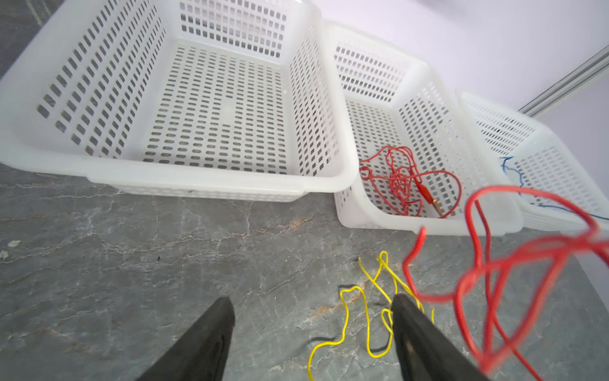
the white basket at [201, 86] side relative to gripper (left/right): left
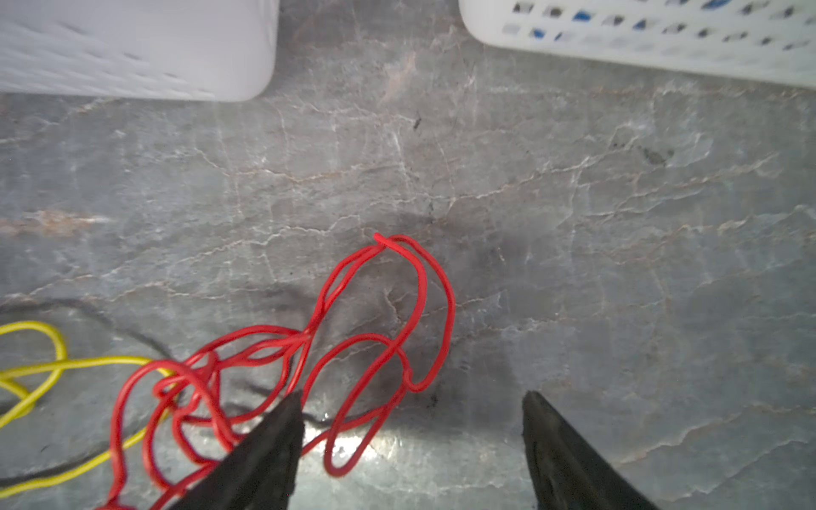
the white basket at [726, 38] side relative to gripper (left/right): right
